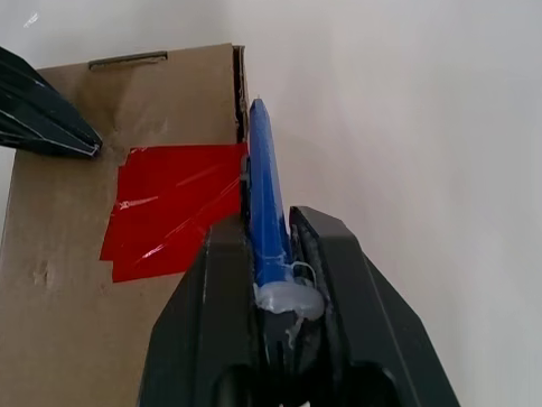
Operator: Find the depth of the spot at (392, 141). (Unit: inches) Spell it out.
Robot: Eight inches.
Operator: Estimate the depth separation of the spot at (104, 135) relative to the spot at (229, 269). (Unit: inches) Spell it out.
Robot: Four inches.
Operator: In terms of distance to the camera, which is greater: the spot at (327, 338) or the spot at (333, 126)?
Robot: The spot at (333, 126).
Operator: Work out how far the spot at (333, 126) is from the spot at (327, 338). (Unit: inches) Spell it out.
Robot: Seven inches.
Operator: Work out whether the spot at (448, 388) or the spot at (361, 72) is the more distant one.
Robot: The spot at (361, 72).
